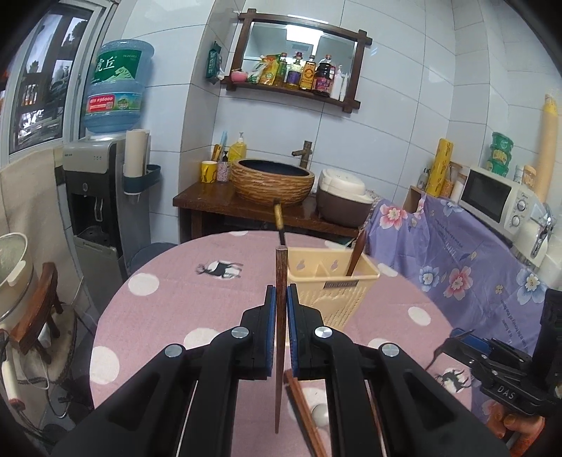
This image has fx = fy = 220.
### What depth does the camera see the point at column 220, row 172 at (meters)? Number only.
1.075

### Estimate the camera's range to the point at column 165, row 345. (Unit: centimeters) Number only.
27.4

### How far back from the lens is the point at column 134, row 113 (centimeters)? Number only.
59.1

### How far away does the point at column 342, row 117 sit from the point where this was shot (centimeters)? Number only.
106.2

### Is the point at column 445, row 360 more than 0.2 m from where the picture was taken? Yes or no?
Yes

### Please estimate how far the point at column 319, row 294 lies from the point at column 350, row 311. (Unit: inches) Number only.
3.4

